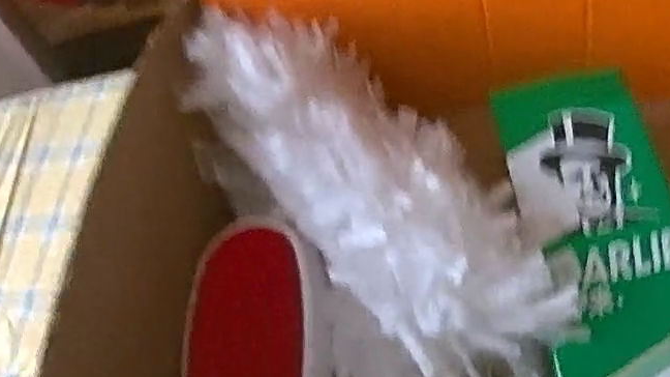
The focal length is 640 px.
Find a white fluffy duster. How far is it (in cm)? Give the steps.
Position in the image: (372, 181)
Edges: (316, 247), (453, 138)
Size in the image = √((453 - 316)² + (247 - 138)²) = 175 px
Physical size ≈ 5.8 cm
Depth = focal length · physical size / size in the image = 640 · 5.8 / 175 = 21.2 cm
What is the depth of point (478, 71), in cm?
26.8
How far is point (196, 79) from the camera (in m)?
0.24
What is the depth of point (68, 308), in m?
0.18
